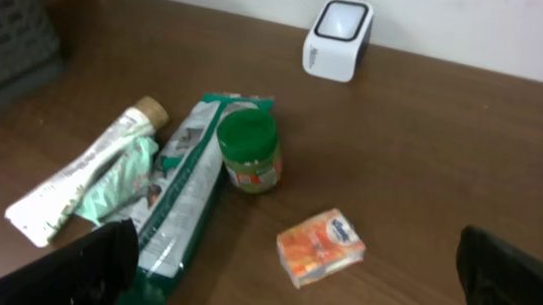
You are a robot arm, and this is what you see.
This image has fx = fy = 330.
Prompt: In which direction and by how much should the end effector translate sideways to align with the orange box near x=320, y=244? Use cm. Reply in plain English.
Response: Just about 3.0 cm to the right.

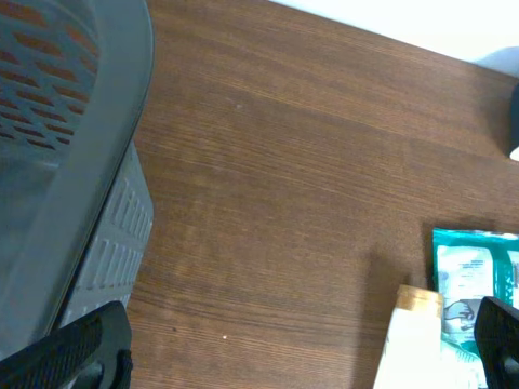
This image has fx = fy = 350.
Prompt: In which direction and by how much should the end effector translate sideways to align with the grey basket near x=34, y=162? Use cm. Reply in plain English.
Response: Just about 27.3 cm to the left.

